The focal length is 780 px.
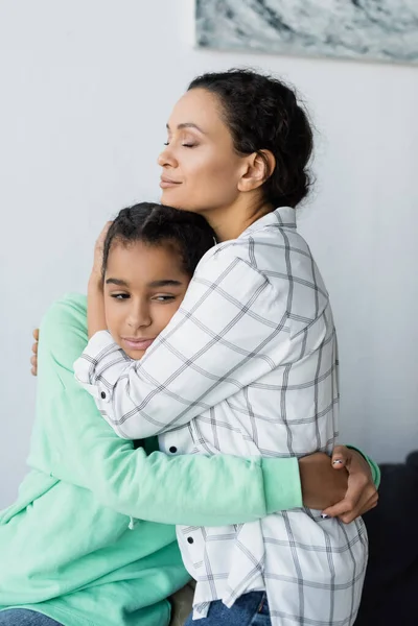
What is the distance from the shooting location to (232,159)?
1309 millimetres

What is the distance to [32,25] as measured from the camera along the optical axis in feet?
6.36

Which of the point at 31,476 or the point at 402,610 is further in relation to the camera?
the point at 402,610

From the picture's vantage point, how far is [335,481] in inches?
47.7

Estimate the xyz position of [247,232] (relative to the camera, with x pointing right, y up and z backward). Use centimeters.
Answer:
(6, 13, -125)

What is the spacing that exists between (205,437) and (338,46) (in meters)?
1.36

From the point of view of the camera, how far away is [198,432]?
1.21 m

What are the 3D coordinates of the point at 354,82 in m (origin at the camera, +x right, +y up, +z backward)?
(0.41, 0.64, -2.18)

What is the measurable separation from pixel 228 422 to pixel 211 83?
59cm

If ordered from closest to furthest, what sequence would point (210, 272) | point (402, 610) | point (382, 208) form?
point (210, 272) < point (402, 610) < point (382, 208)

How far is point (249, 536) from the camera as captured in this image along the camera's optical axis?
3.81 ft

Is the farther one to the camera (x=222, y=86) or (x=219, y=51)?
(x=219, y=51)

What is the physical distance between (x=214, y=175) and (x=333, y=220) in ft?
3.24

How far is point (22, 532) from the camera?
1.31 meters

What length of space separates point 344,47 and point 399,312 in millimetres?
791

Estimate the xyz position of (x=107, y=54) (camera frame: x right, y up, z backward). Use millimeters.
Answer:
(-259, 657, -1984)

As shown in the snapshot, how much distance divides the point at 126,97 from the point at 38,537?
1.19 metres

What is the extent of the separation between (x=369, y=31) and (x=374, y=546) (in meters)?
1.37

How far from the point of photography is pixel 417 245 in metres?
2.34

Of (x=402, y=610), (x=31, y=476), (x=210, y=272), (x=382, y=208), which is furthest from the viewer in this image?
(x=382, y=208)

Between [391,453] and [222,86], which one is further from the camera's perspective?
[391,453]

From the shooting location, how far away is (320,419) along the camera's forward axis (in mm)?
1205

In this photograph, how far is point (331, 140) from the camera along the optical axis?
2.19 meters
